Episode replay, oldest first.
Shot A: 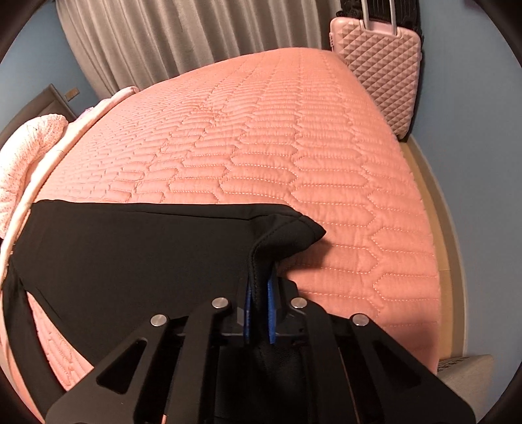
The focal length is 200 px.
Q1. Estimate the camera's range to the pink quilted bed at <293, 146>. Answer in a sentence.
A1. It's roughly 7.4 inches from the lens.

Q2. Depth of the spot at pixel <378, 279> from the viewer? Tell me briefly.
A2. Roughly 4.0 inches from the viewpoint.

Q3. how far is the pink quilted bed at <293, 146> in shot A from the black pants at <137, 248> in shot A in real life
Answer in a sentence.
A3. That's roughly 6.7 inches.

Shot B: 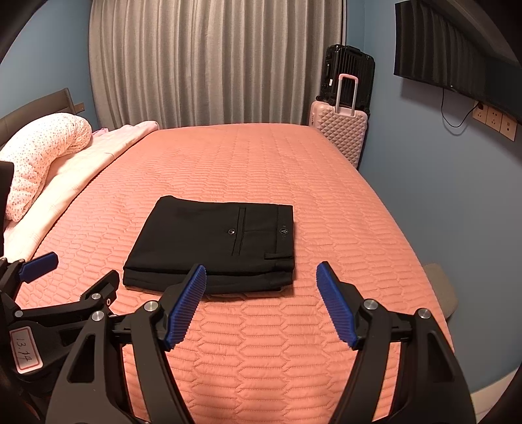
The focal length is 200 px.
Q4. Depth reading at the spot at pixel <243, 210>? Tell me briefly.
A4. About 18.6 inches.

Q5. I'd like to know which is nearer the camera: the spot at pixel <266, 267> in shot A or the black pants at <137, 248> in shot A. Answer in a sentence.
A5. The spot at pixel <266, 267> in shot A sits closer.

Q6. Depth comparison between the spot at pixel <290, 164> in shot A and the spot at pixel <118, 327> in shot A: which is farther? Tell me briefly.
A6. Probably the spot at pixel <290, 164> in shot A.

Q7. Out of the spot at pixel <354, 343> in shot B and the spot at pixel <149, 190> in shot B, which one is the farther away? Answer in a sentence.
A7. It's the spot at pixel <149, 190> in shot B.

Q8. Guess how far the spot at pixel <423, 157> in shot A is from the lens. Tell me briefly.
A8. Roughly 29.4 inches from the viewpoint.

